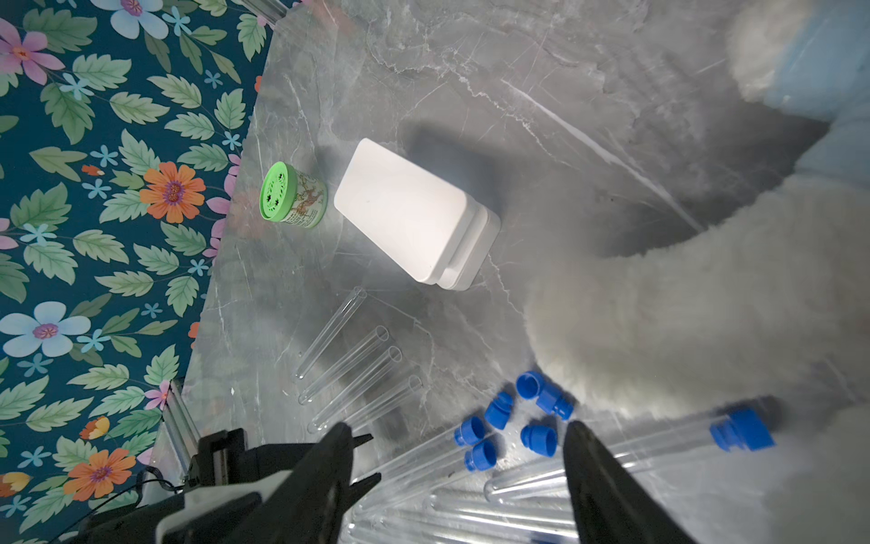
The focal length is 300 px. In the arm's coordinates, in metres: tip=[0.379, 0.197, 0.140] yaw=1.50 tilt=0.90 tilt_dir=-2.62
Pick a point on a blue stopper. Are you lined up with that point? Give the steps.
Blue stopper: at (496, 416)
Going straight down, the gripper lands at: (560, 396)
Gap right in the picture ≈ -0.043 m
Gap up in the picture ≈ -0.016 m
Picture right, in the arm's axes = (cos(yaw), sin(yaw)) = (cos(1.50), sin(1.50)) = (0.071, 0.997)
Picture up, in the arm's axes = (-sin(yaw), cos(yaw)) = (-0.997, 0.071)
Move = gap right * picture right + gap up * picture up = -0.043 * (0.071, 0.997) + (-0.016) * (-0.997, 0.071) = (0.013, -0.044) m
New position = tip + move = (0.379, 0.197) + (0.013, -0.044) = (0.392, 0.153) m
Distance to move = sqrt(0.013^2 + (-0.044)^2) = 0.046 m
Lined up (within 0.02 m)? 0.046 >= 0.02, so no
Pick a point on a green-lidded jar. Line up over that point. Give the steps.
Green-lidded jar: at (291, 193)
Going straight down, the gripper lands at: (560, 396)
Gap right in the picture ≈ -0.277 m
Gap up in the picture ≈ 0.185 m
Picture right, in the arm's axes = (cos(yaw), sin(yaw)) = (cos(1.50), sin(1.50)) = (0.071, 0.997)
Picture up, in the arm's axes = (-sin(yaw), cos(yaw)) = (-0.997, 0.071)
Move = gap right * picture right + gap up * picture up = -0.277 * (0.071, 0.997) + 0.185 * (-0.997, 0.071) = (-0.204, -0.263) m
New position = tip + move = (0.379, 0.197) + (-0.204, -0.263) = (0.175, -0.066) m
Distance to move = sqrt((-0.204)^2 + (-0.263)^2) = 0.333 m
Already lined up (within 0.02 m)? 0.333 >= 0.02, so no
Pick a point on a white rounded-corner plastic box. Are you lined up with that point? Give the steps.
White rounded-corner plastic box: at (415, 214)
Going straight down, the gripper lands at: (560, 396)
Gap right in the picture ≈ -0.080 m
Gap up in the picture ≈ 0.113 m
Picture right, in the arm's axes = (cos(yaw), sin(yaw)) = (cos(1.50), sin(1.50)) = (0.071, 0.997)
Picture up, in the arm's axes = (-sin(yaw), cos(yaw)) = (-0.997, 0.071)
Move = gap right * picture right + gap up * picture up = -0.080 * (0.071, 0.997) + 0.113 * (-0.997, 0.071) = (-0.118, -0.072) m
New position = tip + move = (0.379, 0.197) + (-0.118, -0.072) = (0.261, 0.125) m
Distance to move = sqrt((-0.118)^2 + (-0.072)^2) = 0.138 m
Lined up (within 0.02 m)? 0.138 >= 0.02, so no
